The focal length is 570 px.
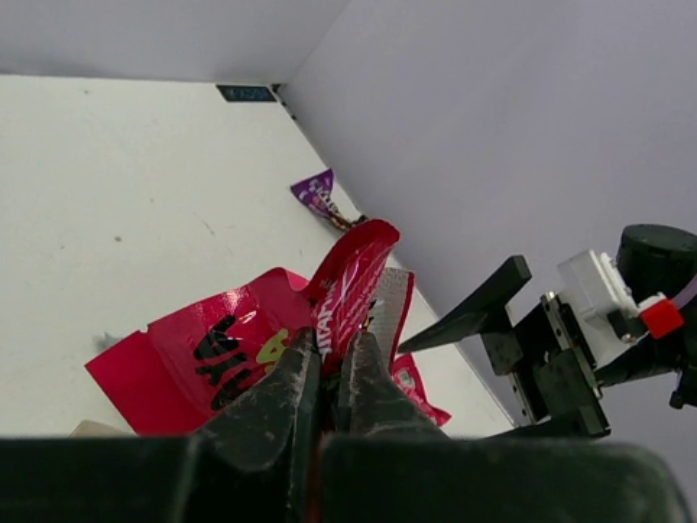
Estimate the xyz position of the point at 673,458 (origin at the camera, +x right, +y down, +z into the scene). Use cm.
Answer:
(44.7, 27.2, 75.8)

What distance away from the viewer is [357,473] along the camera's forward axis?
32 millimetres

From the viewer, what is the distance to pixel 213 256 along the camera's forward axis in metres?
0.636

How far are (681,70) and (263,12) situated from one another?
52.7 centimetres

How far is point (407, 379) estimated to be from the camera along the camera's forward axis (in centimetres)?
70.0

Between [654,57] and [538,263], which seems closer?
[654,57]

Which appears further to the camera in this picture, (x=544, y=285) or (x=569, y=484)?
(x=544, y=285)

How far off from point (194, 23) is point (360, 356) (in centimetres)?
70.3

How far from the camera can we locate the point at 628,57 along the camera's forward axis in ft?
2.228

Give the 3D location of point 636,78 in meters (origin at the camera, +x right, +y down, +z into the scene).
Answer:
(0.348, -0.220, 0.679)

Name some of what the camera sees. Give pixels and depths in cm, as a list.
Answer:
- glossy red-pink pouch (353, 279): 13.9 cm

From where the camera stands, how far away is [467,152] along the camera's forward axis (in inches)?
32.17

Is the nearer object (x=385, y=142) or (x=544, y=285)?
(x=544, y=285)

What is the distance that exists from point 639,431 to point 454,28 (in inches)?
24.33

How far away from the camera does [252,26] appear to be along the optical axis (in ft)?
2.573

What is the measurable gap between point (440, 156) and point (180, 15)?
1.299ft

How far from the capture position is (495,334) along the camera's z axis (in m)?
0.460

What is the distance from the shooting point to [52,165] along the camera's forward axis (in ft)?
1.884
